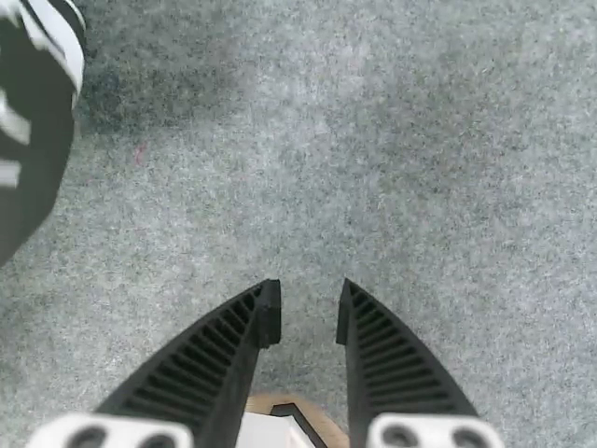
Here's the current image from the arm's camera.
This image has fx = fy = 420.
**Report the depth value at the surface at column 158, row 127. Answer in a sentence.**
The picture puts the surface at column 158, row 127 at a depth of 0.243 m.

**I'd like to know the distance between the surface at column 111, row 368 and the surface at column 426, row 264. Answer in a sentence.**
Between the surface at column 111, row 368 and the surface at column 426, row 264, the distance is 0.200 m.

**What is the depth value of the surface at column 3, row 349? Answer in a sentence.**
The estimated depth of the surface at column 3, row 349 from the camera is 0.250 m.

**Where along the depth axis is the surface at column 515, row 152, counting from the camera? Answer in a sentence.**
From the look of it, the surface at column 515, row 152 is 0.255 m from the camera.

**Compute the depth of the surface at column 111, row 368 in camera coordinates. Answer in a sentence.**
The depth of the surface at column 111, row 368 is 0.253 m.

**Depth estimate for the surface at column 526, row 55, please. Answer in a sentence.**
The camera sees the surface at column 526, row 55 at a depth of 0.250 m.

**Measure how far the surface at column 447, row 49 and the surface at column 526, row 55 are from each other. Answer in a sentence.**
The 3D distance between the surface at column 447, row 49 and the surface at column 526, row 55 comes to 0.048 m.

